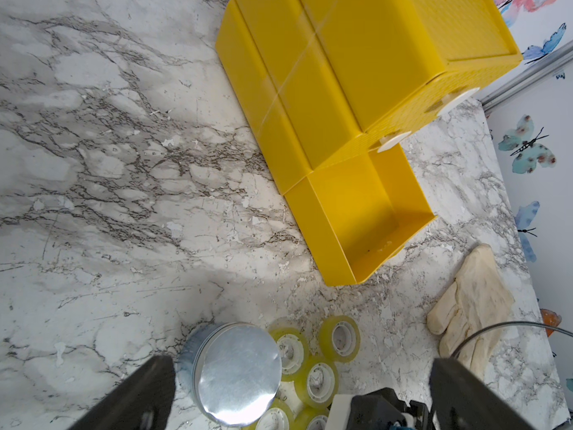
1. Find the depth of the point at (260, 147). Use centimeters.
34.6
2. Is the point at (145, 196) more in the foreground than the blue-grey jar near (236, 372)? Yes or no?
No
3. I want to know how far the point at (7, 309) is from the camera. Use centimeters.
22.1
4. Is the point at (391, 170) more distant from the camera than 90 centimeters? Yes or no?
No
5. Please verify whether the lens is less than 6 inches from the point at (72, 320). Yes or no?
No
